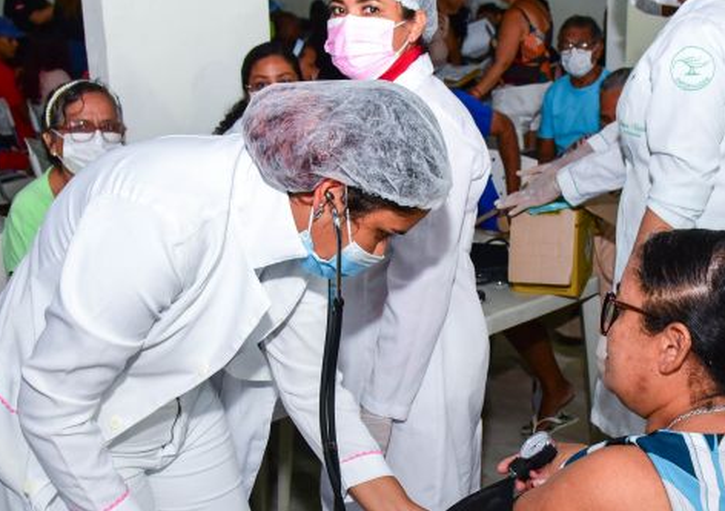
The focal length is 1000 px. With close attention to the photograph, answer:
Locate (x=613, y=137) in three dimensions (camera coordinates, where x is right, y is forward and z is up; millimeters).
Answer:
(724, 2842, 341)

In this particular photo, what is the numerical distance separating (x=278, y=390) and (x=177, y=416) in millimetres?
242

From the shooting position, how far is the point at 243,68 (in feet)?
9.87

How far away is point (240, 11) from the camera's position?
3255mm

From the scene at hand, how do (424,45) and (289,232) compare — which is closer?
(289,232)

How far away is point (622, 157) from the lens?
8.83 feet

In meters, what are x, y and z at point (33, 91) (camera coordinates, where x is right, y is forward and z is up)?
(-1.91, 6.00, 0.96)

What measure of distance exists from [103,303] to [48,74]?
188 inches

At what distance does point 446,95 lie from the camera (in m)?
2.01

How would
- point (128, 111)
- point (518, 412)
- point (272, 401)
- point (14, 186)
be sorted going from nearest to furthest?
point (272, 401), point (128, 111), point (518, 412), point (14, 186)

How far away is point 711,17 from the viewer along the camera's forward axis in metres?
2.13

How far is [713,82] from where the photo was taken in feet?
6.92

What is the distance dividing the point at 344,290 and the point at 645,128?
0.82 metres

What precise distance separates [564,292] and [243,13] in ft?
4.47

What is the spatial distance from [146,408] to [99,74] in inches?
70.4

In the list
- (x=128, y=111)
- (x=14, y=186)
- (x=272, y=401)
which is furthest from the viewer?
(x=14, y=186)

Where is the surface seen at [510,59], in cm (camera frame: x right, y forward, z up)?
(80, 538, 106)

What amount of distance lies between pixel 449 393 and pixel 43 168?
138 inches

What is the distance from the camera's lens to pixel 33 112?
598cm

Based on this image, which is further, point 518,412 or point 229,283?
point 518,412

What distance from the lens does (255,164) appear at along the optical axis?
138 centimetres

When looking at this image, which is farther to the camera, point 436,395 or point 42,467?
point 436,395

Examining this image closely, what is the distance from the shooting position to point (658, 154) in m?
2.19
